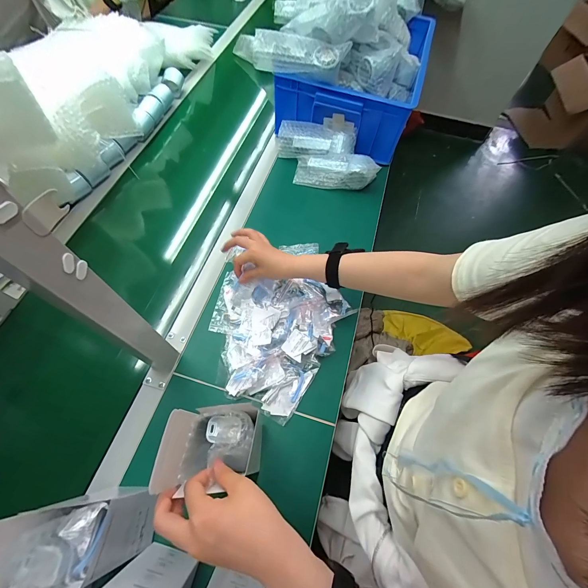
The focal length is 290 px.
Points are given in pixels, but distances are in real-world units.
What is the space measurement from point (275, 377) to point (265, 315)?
11.1 cm

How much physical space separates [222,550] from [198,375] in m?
0.311

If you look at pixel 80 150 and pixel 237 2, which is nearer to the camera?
pixel 80 150

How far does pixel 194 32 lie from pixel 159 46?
11.52 inches

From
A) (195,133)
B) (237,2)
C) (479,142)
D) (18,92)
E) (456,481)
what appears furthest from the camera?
(479,142)

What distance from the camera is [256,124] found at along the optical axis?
0.900 m

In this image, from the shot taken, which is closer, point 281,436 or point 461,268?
point 461,268

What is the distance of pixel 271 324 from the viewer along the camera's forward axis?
527 mm

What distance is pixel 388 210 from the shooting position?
5.775 ft

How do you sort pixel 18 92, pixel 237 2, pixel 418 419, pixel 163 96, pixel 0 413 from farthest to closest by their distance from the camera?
pixel 237 2 → pixel 163 96 → pixel 0 413 → pixel 18 92 → pixel 418 419

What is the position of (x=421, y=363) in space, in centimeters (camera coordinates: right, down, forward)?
(19.1, 10.3, 44.0)

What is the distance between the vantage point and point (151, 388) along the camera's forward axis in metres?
0.513

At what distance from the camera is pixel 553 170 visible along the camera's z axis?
5.751 feet

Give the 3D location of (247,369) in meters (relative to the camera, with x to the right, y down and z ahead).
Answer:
(-0.078, 0.128, 0.499)

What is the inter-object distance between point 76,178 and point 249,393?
1.984 feet

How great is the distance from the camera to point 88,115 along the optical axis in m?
0.639

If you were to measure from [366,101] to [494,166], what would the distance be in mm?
1681

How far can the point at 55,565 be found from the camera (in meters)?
0.279

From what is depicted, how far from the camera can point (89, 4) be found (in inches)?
37.60

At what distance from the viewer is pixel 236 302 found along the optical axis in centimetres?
54.9

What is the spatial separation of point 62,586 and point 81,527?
5.5 cm

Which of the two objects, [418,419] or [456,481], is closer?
[456,481]

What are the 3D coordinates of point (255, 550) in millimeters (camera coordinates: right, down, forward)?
(-32, 213, 244)
